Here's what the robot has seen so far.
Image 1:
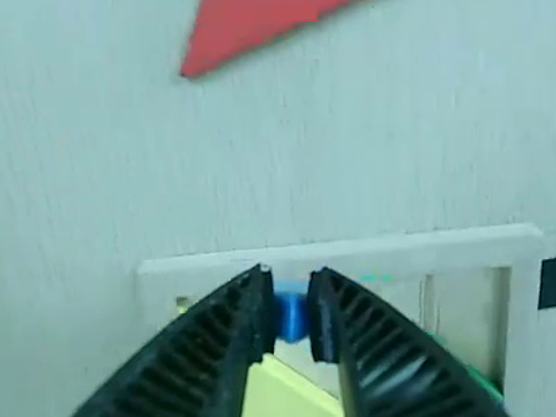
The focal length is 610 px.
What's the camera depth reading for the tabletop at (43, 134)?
About 17.4 cm

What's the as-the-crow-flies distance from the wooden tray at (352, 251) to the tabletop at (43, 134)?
About 9.4 cm

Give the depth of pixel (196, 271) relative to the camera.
About 18.4 cm

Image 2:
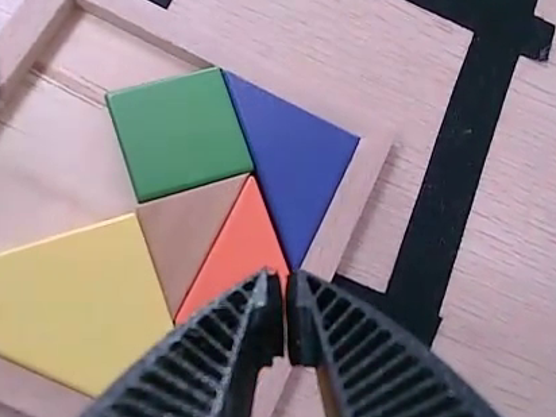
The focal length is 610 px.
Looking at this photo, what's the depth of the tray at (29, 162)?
About 18.7 cm

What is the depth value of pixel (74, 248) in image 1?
About 18.6 cm

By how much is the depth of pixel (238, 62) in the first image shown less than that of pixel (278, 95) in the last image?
2.7 cm

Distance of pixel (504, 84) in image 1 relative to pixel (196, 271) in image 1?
About 10.7 cm

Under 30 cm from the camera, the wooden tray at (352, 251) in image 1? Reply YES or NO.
YES

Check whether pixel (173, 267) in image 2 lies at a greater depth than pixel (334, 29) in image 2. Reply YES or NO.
NO

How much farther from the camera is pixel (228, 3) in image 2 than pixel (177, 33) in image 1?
4.3 cm

